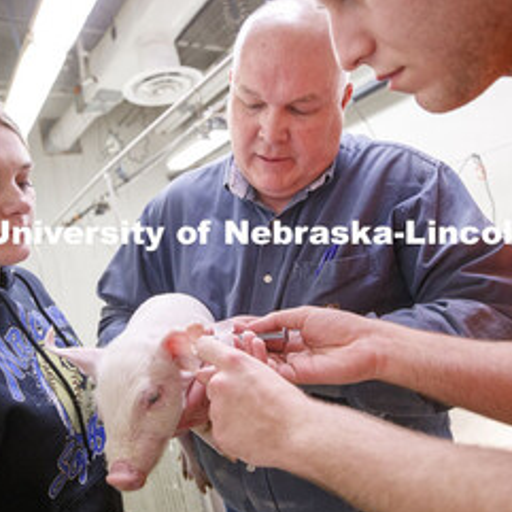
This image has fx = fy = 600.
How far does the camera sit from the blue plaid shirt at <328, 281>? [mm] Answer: 827mm
